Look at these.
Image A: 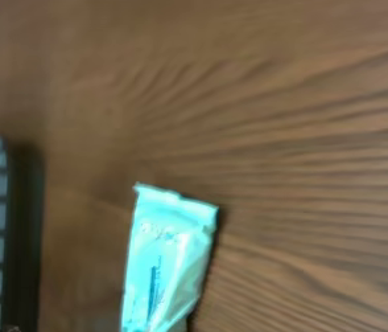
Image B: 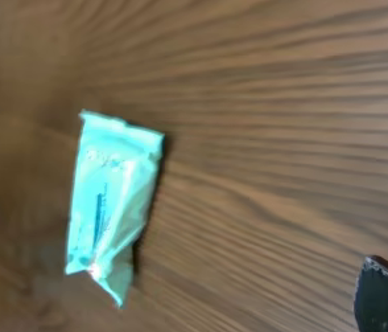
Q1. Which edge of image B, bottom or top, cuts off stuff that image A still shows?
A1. top

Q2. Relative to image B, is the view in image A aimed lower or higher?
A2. higher

